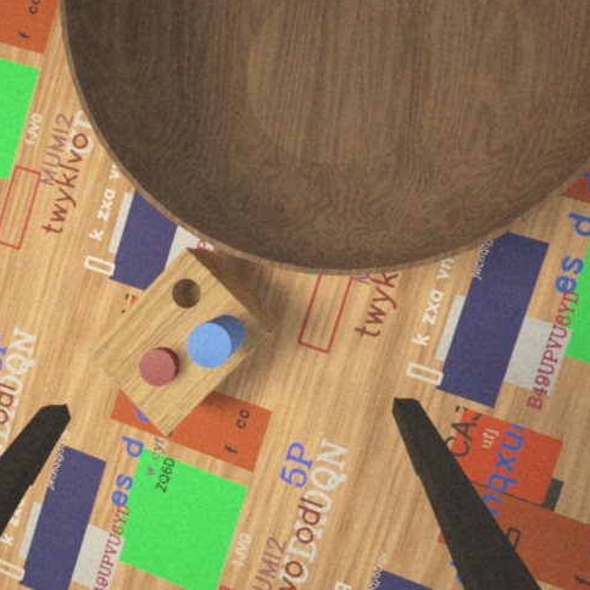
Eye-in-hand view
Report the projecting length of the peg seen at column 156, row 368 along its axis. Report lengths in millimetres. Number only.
7
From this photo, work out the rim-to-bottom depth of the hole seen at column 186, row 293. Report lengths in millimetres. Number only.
14
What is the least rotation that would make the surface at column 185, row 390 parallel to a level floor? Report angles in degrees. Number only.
0
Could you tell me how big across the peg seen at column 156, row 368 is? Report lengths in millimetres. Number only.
17
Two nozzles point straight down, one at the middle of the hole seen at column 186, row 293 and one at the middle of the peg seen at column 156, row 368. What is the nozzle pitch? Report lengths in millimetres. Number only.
36
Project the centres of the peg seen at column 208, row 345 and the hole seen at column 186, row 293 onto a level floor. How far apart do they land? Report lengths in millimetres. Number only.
27
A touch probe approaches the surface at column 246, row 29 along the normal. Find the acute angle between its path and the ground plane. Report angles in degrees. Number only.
59
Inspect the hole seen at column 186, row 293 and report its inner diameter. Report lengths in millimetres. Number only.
14
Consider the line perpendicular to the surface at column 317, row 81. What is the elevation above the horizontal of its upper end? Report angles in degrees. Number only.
90
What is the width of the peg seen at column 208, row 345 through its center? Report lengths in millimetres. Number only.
18
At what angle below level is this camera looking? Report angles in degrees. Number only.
84
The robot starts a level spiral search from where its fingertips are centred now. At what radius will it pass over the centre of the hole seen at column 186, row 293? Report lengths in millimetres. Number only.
47
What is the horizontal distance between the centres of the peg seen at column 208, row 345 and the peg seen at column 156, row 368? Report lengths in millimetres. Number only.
34
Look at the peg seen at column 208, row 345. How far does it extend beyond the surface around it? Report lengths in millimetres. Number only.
28
